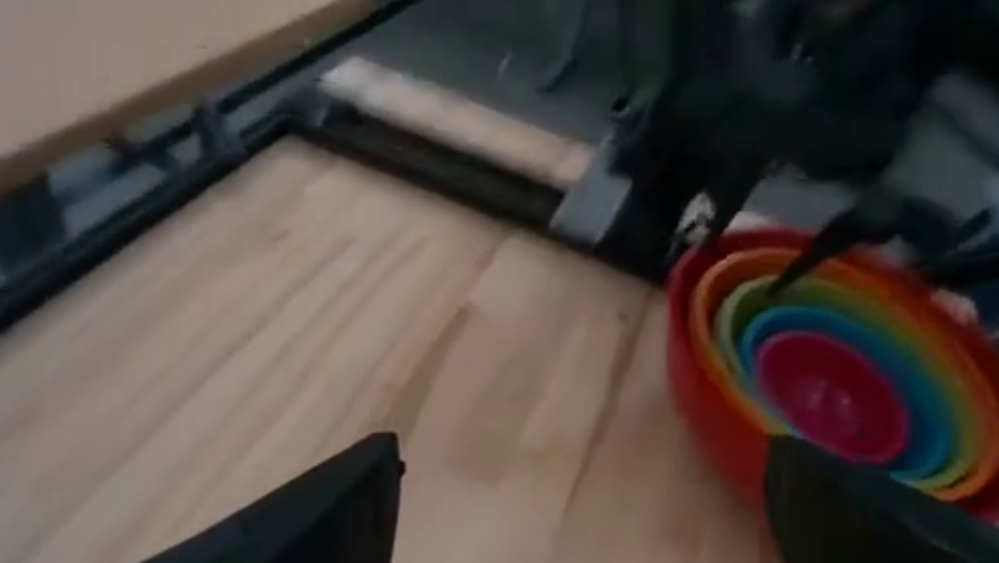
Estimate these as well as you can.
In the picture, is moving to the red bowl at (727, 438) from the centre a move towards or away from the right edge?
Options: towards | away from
towards
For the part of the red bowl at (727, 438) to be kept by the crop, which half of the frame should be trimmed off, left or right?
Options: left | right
left
